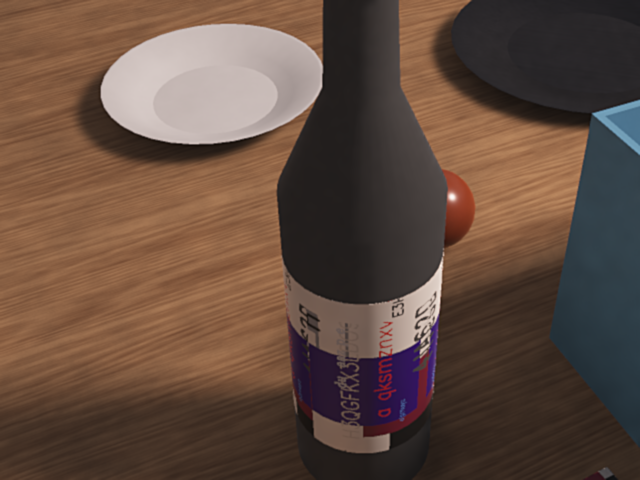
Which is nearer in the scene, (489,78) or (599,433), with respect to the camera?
(599,433)

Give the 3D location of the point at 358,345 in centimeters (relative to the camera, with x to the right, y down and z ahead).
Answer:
(1.8, 4.8, 42.4)

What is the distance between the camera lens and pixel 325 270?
1.307 ft

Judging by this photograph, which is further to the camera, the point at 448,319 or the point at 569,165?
the point at 569,165

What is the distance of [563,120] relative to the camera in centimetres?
76.6

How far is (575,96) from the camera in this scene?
775 mm

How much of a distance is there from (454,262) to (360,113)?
0.29 m

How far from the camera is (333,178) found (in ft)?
1.24

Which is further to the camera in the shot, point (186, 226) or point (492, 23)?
point (492, 23)

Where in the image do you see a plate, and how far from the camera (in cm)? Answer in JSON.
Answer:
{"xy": [212, 83], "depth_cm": 82.0}

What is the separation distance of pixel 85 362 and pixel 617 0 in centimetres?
61.7

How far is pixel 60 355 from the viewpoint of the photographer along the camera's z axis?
59.1 centimetres

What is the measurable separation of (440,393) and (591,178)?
158mm

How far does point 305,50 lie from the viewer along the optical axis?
82.2cm

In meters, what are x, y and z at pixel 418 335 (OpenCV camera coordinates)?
(0.046, 0.045, 0.434)

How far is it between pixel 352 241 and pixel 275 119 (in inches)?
15.43

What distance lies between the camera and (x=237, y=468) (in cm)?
52.3

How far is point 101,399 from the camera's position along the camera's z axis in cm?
56.3
